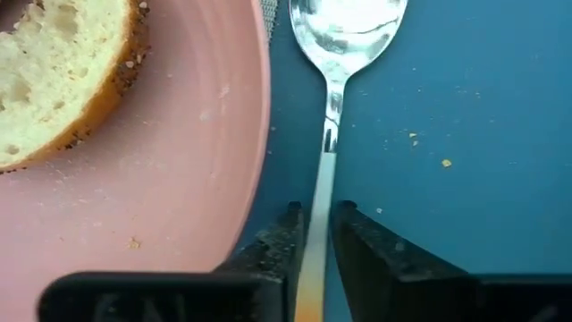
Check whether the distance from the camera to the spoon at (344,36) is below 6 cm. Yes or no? no
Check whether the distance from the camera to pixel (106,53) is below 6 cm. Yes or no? no
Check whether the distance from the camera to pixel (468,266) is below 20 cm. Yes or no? yes
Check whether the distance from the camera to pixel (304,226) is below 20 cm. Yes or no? yes
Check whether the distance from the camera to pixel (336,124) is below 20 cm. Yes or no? yes
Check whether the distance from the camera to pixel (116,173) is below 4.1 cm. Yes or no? no
